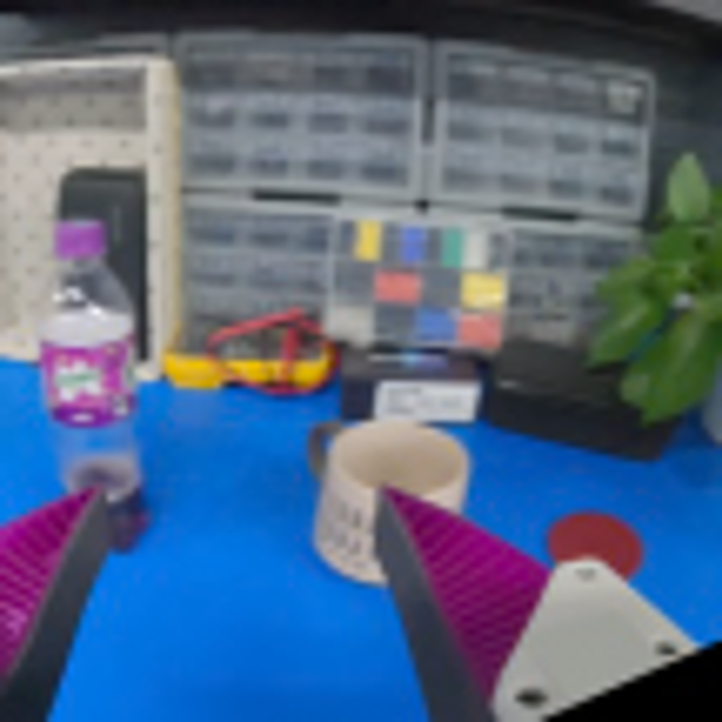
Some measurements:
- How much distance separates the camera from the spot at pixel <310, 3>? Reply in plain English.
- The spot at pixel <310, 3> sits 67.8 centimeters from the camera.
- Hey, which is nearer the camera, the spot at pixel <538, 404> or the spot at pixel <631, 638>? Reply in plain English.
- Of the spot at pixel <631, 638> and the spot at pixel <538, 404>, the one nearer the lens is the spot at pixel <631, 638>.
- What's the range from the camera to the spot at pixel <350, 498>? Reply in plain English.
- Relative to the camera, the spot at pixel <350, 498> sits at a depth of 36.2 centimeters.
